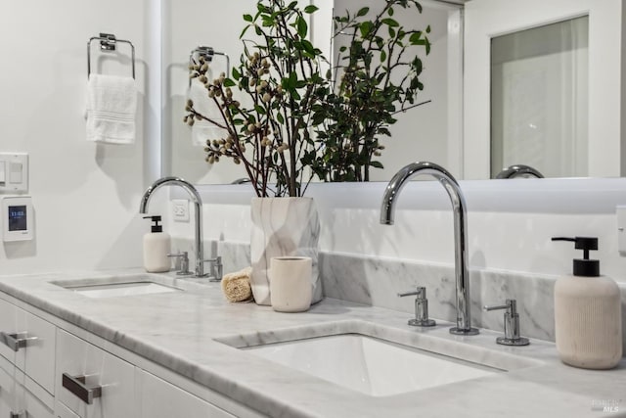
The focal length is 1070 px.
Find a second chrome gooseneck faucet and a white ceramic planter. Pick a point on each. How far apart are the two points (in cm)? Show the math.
Second chrome gooseneck faucet: at (459, 232), depth: about 171.7 cm
White ceramic planter: at (283, 240), depth: about 197.4 cm
Offset across the image: about 29.2 cm
Depth offset = 197.4 - 171.7 = 25.7 cm
Total distance = sqrt(offset across the image^2 + depth offset^2) = sqrt(29.2^2 + 25.7^2) = 38.9 cm
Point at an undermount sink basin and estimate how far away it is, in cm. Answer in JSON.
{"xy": [376, 356], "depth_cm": 175.2}
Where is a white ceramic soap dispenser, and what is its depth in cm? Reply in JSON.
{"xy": [588, 313], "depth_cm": 146.1}
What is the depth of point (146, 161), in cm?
271.1
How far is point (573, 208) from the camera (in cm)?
163.3
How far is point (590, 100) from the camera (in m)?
1.621
